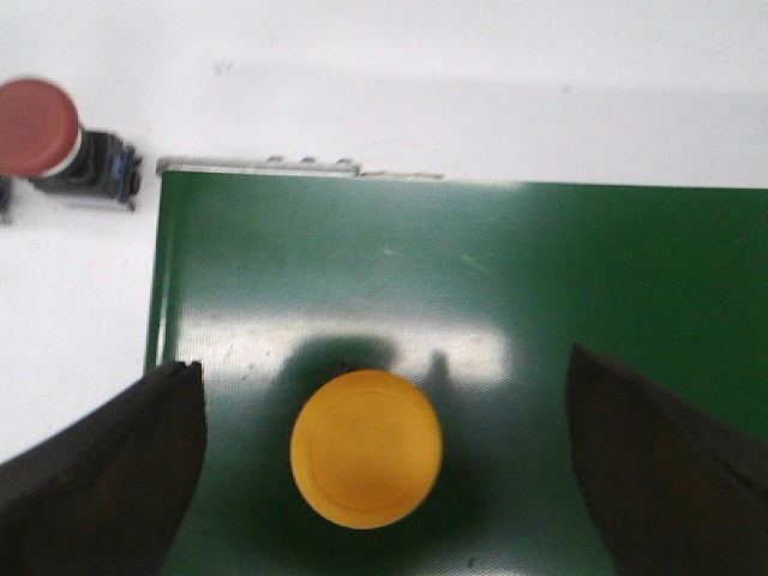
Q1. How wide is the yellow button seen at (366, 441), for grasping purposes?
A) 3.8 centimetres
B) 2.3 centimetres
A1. A

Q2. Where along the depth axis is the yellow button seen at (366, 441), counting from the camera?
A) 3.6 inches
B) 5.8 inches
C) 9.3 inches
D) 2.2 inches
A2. B

